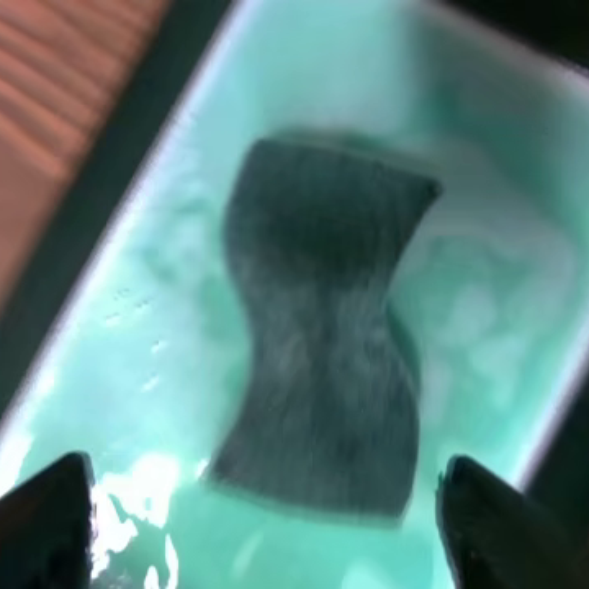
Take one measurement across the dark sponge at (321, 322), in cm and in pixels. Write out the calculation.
True span ≈ 11.2 cm
Edge pixels: (306, 508), (336, 146)
Apparent span = √((336 - 306)² + (508 - 146)²) = 363 px
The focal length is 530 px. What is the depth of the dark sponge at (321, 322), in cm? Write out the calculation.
Depth = focal length × true span / apparent span = 530 × 11.2 / 363 = 16.4 cm
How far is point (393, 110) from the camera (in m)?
0.19
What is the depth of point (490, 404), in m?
0.19
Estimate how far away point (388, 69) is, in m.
0.19
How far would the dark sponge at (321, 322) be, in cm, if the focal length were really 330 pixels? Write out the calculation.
Depth = focal length × true span / apparent span = 330 × 11.2 / 363 = 10.2 cm
